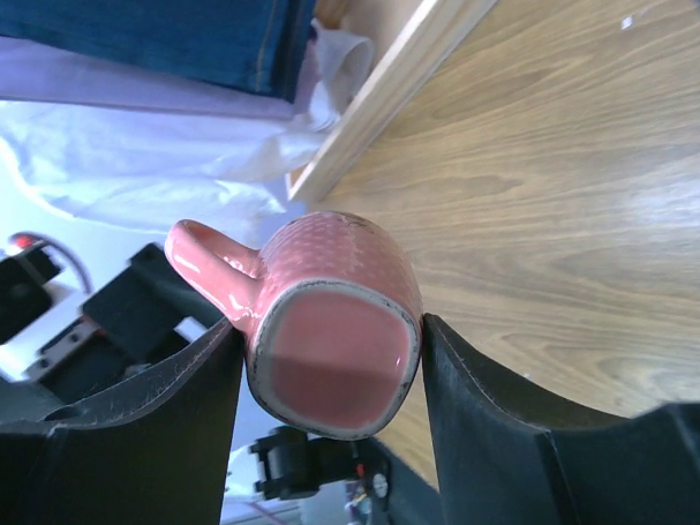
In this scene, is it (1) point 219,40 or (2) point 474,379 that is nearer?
(2) point 474,379

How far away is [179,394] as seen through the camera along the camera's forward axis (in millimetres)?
86

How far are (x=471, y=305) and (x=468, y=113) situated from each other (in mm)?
179

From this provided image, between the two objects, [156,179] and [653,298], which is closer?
[653,298]

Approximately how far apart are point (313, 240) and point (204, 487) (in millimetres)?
70

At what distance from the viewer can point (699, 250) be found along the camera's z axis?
9.63 inches

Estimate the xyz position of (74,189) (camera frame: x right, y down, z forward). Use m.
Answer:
(-0.305, -0.080, 0.498)

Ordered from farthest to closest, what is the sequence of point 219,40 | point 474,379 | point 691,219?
1. point 219,40
2. point 691,219
3. point 474,379

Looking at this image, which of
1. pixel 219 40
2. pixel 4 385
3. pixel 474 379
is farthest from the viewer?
pixel 219 40

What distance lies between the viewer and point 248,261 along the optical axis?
0.473ft

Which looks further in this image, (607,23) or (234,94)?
(234,94)

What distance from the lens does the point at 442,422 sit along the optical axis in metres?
0.110

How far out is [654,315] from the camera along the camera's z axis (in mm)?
267

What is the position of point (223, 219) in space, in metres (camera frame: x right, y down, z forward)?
(-0.155, -0.052, 0.554)

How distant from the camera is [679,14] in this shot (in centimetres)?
25.2

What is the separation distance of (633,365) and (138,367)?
12.06 inches

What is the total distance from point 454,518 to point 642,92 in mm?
282

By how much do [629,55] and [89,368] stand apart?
380mm

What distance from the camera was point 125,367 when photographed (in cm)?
27.3

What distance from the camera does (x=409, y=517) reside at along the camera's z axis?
0.524 m

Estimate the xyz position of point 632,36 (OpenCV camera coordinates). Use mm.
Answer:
(175, -140, 277)

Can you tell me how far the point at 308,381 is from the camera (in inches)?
4.83

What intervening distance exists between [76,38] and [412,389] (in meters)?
0.471
